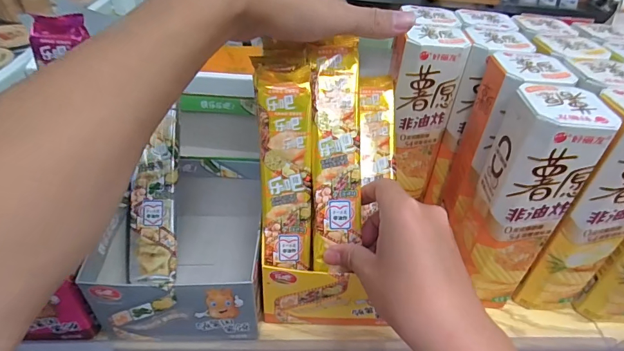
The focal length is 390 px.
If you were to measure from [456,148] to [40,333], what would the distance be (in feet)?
1.345

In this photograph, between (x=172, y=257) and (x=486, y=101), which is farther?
(x=172, y=257)

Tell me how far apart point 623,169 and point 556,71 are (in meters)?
0.093

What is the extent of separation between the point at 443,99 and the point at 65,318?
377 millimetres

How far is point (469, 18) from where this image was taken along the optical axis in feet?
1.346

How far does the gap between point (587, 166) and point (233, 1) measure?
0.262 meters

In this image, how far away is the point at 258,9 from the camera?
256 millimetres

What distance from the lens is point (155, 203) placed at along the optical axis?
37.5 centimetres

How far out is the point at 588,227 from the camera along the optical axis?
0.987ft

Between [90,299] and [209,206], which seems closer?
[90,299]

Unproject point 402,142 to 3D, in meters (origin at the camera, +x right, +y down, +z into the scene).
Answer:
(0.097, -0.036, 0.411)

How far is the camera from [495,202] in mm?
299

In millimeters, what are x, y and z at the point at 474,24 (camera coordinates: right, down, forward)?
(168, -155, 397)

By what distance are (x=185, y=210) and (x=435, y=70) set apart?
311 mm

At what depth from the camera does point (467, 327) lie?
0.693 ft

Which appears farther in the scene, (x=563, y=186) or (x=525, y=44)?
(x=525, y=44)

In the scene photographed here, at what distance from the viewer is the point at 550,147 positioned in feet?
0.833

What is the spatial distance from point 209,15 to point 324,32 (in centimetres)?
8.6

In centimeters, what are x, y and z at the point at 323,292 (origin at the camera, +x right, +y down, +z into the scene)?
(1.0, 9.7, 31.8)

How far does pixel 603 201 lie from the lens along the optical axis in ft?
0.935

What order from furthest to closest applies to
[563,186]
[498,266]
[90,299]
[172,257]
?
[172,257] > [498,266] > [90,299] > [563,186]

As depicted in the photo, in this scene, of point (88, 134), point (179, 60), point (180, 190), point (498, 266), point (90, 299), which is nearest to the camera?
point (88, 134)

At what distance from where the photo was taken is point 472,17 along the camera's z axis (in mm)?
413
